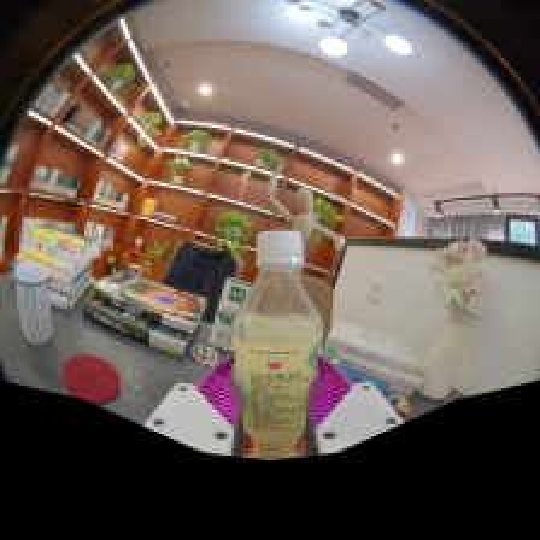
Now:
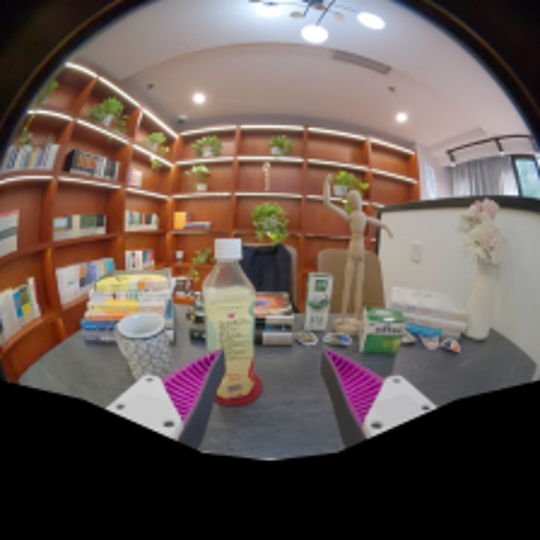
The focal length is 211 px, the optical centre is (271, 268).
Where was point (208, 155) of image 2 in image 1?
[194, 149]
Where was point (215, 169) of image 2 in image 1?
[196, 166]
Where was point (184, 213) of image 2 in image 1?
[154, 201]
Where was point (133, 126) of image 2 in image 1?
[136, 99]
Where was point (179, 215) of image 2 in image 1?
[149, 202]
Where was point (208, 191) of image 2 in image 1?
[182, 185]
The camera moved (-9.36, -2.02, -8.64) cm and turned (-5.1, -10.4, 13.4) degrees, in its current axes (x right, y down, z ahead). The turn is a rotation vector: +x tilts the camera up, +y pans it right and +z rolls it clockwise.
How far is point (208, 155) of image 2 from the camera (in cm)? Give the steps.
In image 1: (194, 149)
Lens distortion: too large to triangulate
Estimated depth ~ 215.5 cm
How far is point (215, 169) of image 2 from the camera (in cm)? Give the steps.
In image 1: (196, 166)
Lens distortion: too large to triangulate
Estimated depth ~ 233.5 cm
